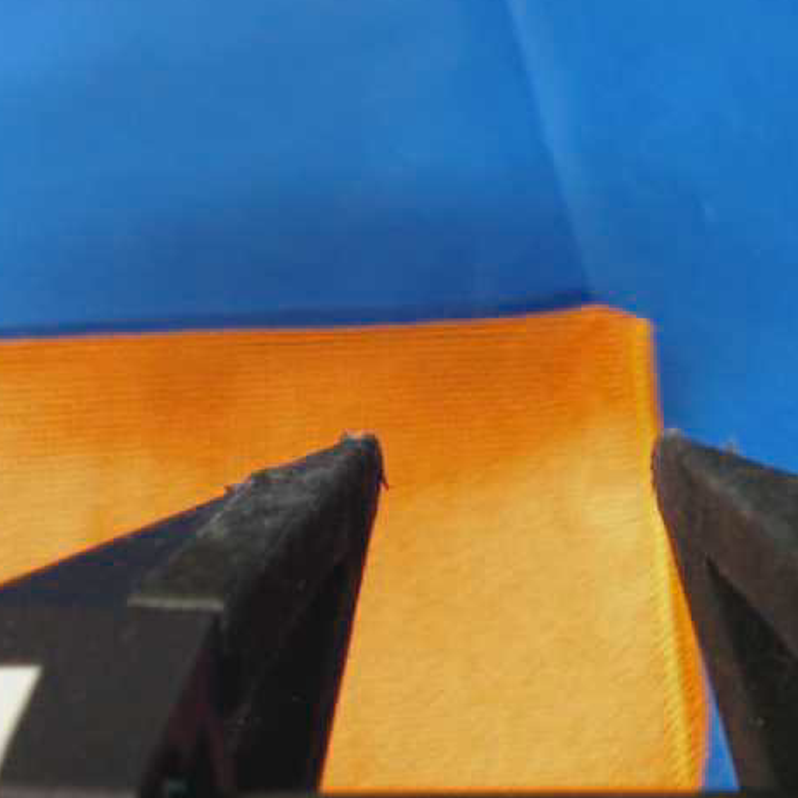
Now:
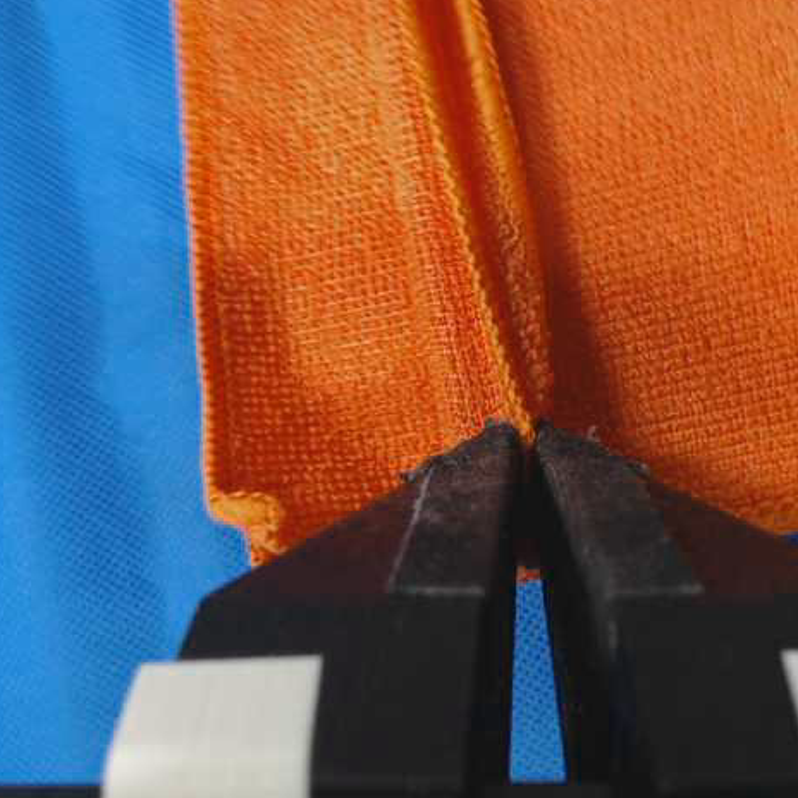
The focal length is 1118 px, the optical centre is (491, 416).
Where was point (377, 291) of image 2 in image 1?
out of view
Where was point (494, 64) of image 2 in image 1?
out of view
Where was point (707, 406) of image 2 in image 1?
out of view
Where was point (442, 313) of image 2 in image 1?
out of view
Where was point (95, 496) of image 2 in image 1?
out of view
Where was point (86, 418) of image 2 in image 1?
out of view
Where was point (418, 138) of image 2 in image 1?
out of view
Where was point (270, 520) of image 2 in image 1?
out of view
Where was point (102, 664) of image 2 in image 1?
out of view
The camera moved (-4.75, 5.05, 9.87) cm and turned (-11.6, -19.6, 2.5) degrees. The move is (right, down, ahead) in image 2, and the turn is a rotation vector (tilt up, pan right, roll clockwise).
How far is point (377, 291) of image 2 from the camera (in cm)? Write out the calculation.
In image 1: out of view, so can't triangulate
Depth by eye ~ 18.1 cm
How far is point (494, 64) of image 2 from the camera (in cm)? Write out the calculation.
In image 1: out of view, so can't triangulate
Depth by eye ~ 18.3 cm
